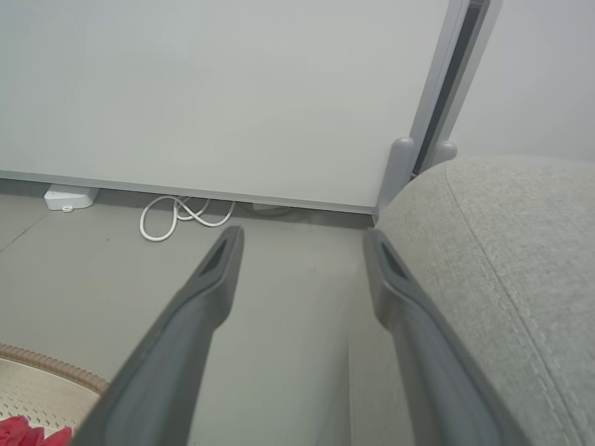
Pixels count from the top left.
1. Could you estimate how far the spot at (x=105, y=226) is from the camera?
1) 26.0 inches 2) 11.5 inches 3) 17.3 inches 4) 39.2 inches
1
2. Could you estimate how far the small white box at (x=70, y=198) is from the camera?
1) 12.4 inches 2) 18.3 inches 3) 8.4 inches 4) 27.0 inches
4
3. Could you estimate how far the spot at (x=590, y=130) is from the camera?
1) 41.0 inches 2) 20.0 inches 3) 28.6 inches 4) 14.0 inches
2
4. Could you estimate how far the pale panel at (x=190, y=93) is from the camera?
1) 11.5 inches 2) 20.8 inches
2
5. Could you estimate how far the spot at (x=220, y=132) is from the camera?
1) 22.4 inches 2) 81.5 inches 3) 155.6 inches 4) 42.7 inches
1
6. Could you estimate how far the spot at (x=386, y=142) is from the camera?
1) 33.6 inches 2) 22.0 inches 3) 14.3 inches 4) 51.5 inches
2
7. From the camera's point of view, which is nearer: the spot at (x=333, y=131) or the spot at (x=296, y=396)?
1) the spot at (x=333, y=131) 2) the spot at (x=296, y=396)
2
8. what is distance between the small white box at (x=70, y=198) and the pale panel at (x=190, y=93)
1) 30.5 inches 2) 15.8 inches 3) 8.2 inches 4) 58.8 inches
2
